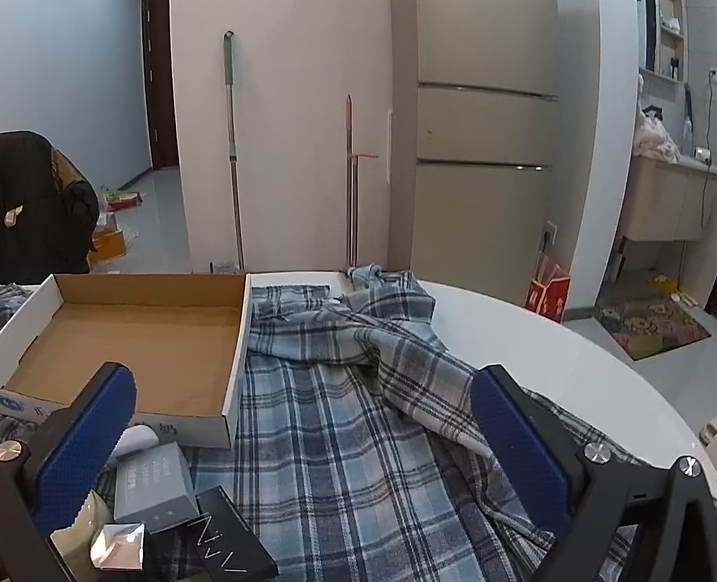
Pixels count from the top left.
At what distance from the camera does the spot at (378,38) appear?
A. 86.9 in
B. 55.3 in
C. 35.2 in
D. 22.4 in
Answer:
B
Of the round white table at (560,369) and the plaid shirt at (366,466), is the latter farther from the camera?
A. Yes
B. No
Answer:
B
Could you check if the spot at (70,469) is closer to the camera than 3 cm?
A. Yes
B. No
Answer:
B
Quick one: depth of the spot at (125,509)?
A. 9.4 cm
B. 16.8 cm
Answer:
B
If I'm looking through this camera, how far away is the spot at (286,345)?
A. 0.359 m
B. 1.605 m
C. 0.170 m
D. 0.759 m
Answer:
A
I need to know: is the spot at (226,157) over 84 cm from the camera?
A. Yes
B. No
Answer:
A
